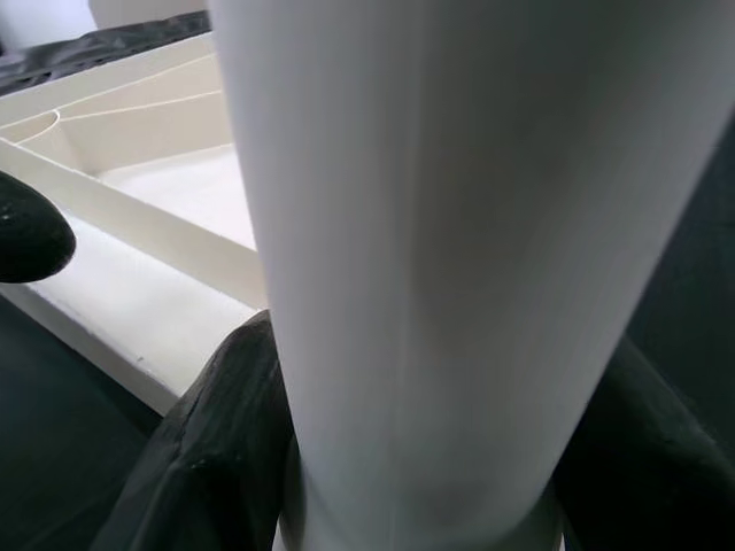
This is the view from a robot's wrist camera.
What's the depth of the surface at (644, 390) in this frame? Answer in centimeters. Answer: About 5.8 cm
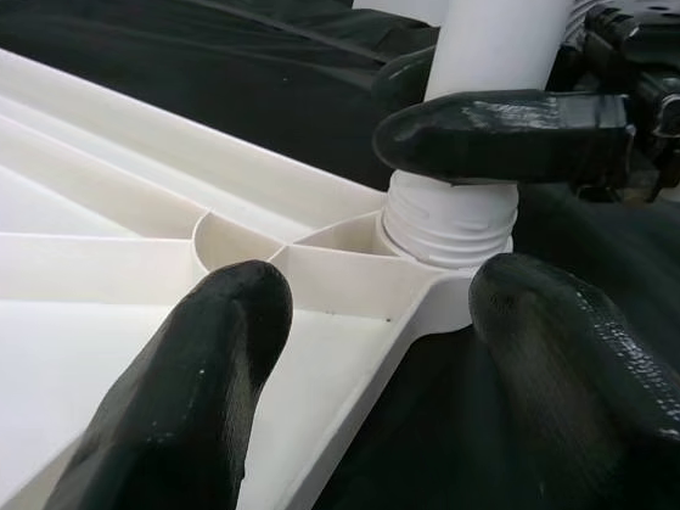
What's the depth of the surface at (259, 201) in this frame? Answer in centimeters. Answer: About 22.9 cm
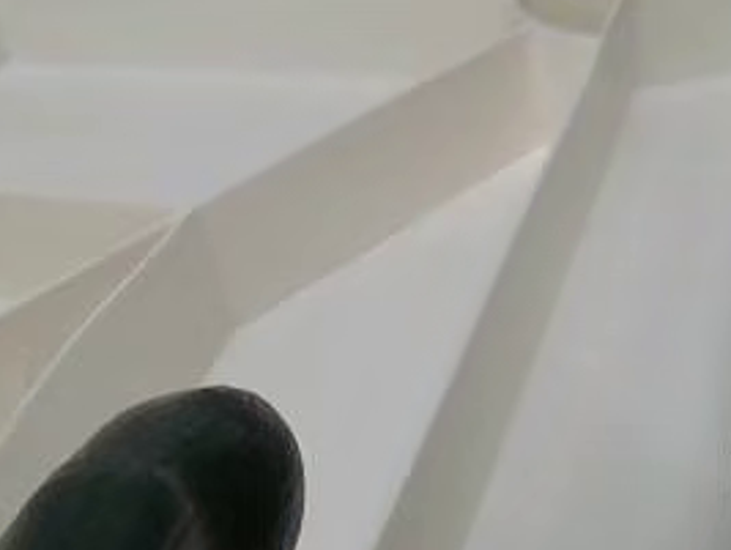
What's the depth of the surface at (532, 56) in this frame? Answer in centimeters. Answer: About 27.1 cm
